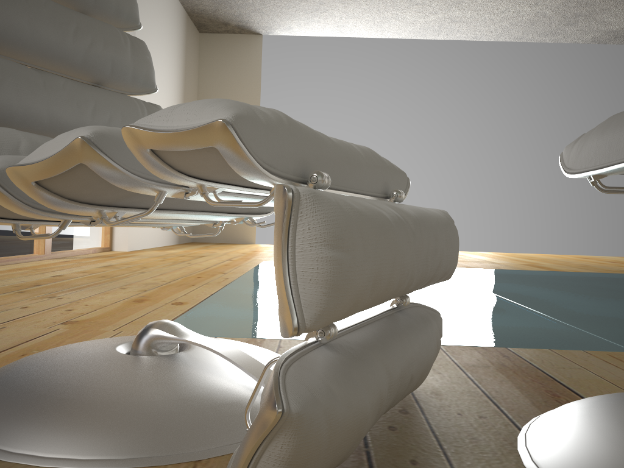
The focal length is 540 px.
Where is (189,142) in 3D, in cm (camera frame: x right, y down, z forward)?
(-11, -7, 48)

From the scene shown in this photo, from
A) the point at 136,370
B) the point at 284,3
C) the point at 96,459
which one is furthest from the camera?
the point at 284,3

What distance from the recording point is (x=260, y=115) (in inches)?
20.7

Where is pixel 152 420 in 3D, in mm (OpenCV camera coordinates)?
(-187, 237, 633)

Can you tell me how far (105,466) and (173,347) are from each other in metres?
0.28

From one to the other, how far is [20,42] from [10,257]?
7.55 feet

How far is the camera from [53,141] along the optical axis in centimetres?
57

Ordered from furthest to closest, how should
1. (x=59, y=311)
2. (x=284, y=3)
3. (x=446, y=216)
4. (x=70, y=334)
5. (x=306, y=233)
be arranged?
(x=284, y=3)
(x=59, y=311)
(x=70, y=334)
(x=446, y=216)
(x=306, y=233)

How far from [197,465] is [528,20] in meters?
6.02

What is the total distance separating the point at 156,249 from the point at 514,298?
3254mm

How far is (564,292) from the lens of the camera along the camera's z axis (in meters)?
2.39

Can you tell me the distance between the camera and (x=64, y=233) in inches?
137

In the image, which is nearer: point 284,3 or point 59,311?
point 59,311

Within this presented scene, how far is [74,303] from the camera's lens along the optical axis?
65.1 inches

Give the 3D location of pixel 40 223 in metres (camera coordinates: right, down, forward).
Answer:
(-0.38, 0.01, 0.76)

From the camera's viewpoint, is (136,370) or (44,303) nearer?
(136,370)

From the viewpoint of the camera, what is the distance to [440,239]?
728 mm

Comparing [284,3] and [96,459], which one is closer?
[96,459]

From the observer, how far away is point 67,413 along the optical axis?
63 cm

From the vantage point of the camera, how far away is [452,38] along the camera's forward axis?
6231 millimetres

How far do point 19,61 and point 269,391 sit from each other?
0.82m

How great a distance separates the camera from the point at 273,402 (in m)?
0.43

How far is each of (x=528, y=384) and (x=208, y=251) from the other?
3.85 meters
